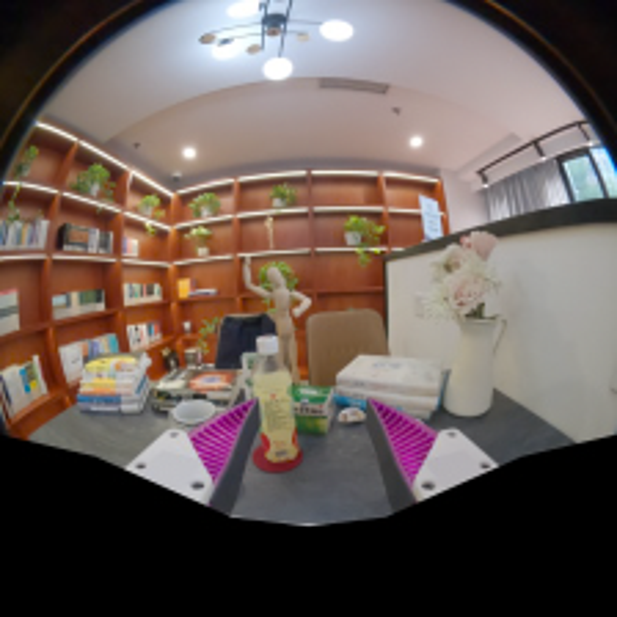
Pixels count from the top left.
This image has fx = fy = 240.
Q: Tell me the distance from the camera to the point at (271,323). Measure in centimeters.
A: 114.2 centimetres
Q: Distance of the point at (389,210) relative to the table at (331,491) in centimeters?
A: 260.1 centimetres
Q: Which is closer to where the photo was taken from, the point at (152,351) or the table at (331,491)?
A: the table at (331,491)
